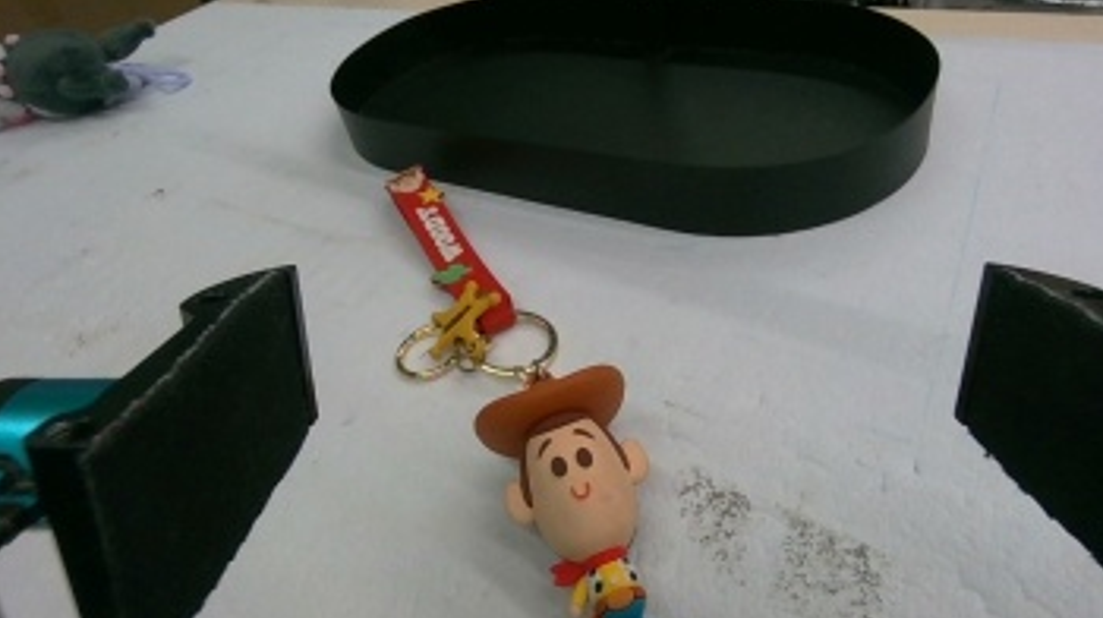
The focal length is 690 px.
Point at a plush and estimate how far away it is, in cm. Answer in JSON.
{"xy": [48, 74], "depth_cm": 44.7}
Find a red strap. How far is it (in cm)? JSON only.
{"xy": [420, 200], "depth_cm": 28.1}
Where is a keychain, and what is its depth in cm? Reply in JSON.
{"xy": [571, 496], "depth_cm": 15.5}
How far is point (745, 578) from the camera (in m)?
0.156
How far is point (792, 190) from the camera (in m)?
0.234
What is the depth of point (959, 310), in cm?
20.5
